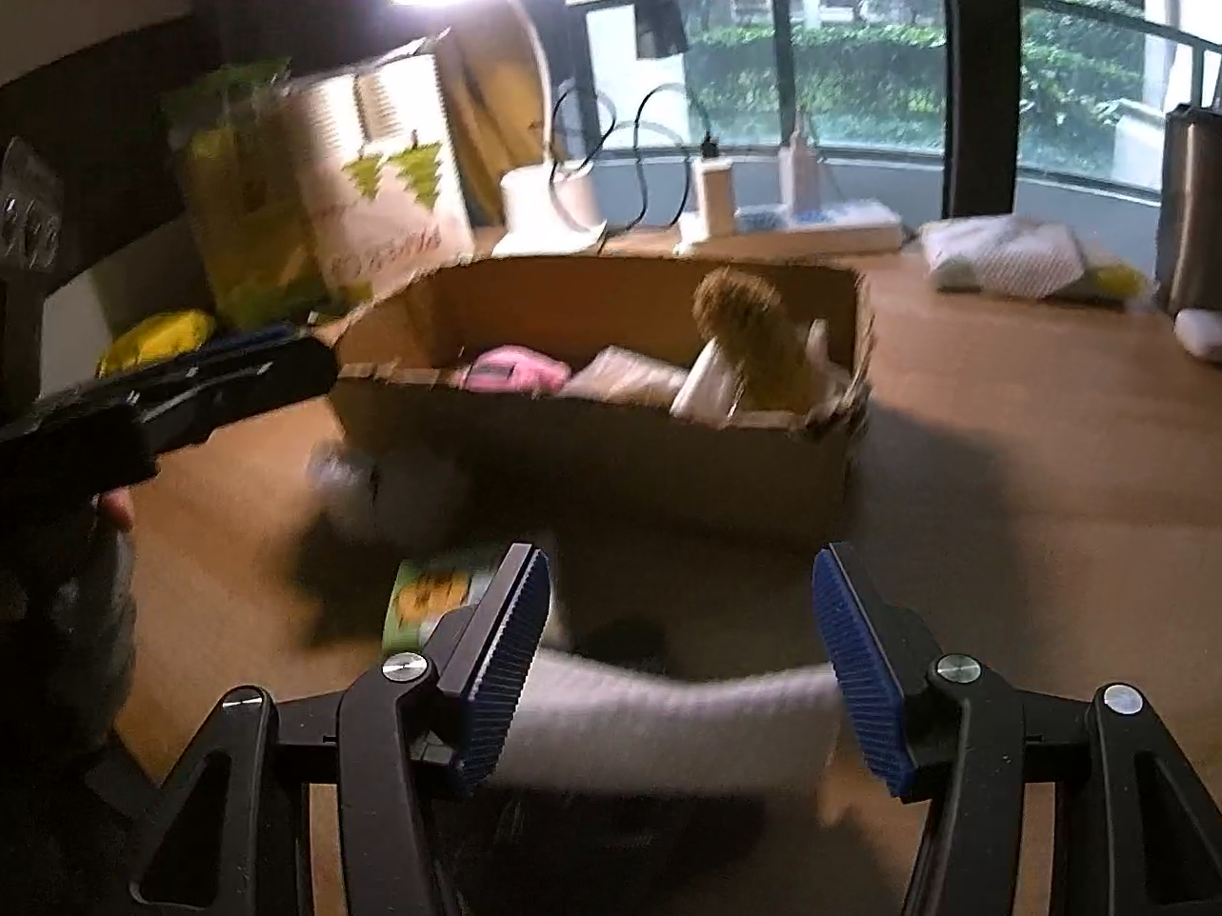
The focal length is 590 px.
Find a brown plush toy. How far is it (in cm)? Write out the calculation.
Pixel: (738, 311)
Edges: (728, 358), (793, 324)
Size in the image = sqrt((793 - 728)^2 + (358 - 324)^2) = 73 px
Actual size ≈ 3.3 cm
Distance from the camera = focal length * actual size / size in the image = 590 * 3.3 / 73 = 26.7 cm
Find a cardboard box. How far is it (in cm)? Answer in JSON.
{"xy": [628, 458], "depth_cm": 21.2}
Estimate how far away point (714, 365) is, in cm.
25.8
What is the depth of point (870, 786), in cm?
13.9
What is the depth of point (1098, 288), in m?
0.353
